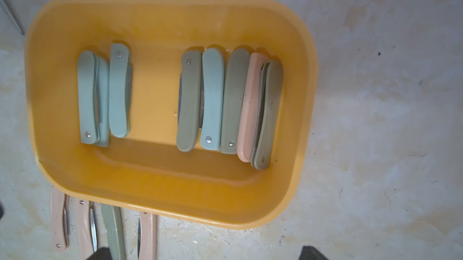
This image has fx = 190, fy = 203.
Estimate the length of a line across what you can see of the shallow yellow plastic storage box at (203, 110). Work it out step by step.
Physical size ≈ 24.2 cm
Edges: (27, 102), (311, 116)
Size in pixels = √((311 - 27)² + (116 - 102)²) = 284 px
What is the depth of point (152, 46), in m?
0.21
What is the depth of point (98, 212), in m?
0.26
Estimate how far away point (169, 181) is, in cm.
21.4
